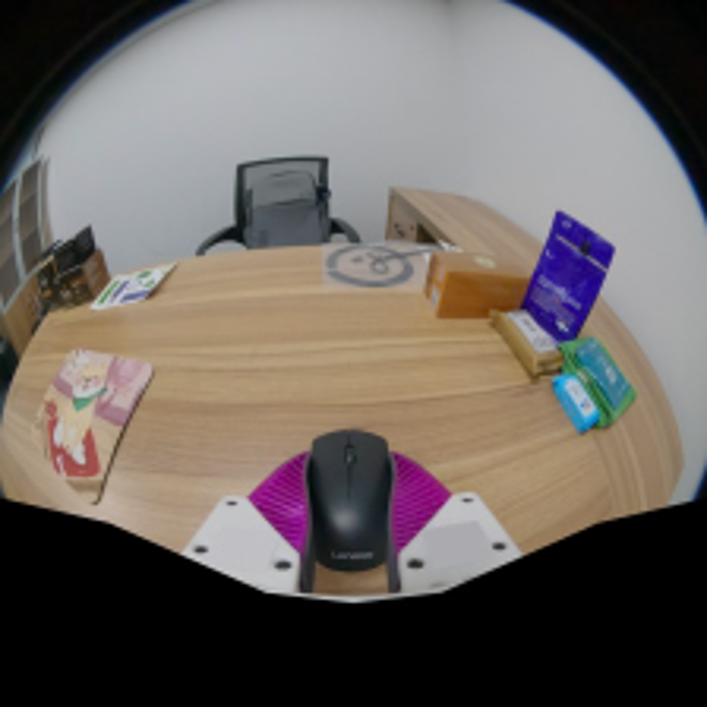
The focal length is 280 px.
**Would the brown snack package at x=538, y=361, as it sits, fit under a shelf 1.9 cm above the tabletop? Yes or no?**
No.

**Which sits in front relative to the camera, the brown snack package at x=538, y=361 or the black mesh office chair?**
The brown snack package.

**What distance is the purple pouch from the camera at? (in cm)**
31.4 cm.

